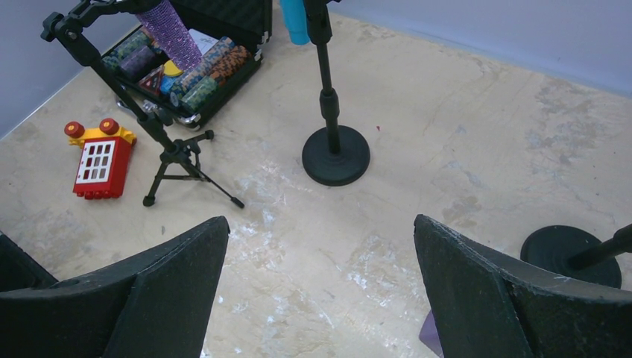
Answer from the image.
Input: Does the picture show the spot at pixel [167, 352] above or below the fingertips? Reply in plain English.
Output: The spot at pixel [167, 352] appears below the fingertips in the picture.
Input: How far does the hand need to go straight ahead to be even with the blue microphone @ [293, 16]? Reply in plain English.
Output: Counting only the direction the gripper points, the blue microphone @ [293, 16] is ahead of the jaw tips by 27.3cm.
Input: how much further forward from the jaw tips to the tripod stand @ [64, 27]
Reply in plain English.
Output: The forward distance from the fingertips along the gripper's axis to the tripod stand @ [64, 27] is 20.9cm.
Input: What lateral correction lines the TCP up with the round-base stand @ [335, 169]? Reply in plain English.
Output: The side-to-side move that centers the gripper on the round-base stand @ [335, 169] is 2.3cm to the right.
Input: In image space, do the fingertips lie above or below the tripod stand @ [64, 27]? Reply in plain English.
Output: In the photo, the fingertips are below the tripod stand @ [64, 27].
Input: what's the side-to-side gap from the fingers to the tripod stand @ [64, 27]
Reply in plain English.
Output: Lining my fingers up with the tripod stand @ [64, 27] takes a sideways move of 22.3cm to the left.
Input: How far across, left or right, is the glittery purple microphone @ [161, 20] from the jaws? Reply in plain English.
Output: Centering the tool tip on the glittery purple microphone @ [161, 20] calls for a sideways translation of 16.7cm to the left.
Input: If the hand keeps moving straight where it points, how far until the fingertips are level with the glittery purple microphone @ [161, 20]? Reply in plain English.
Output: The gripper's remaining advance to be level with the glittery purple microphone @ [161, 20] is 27.5cm.
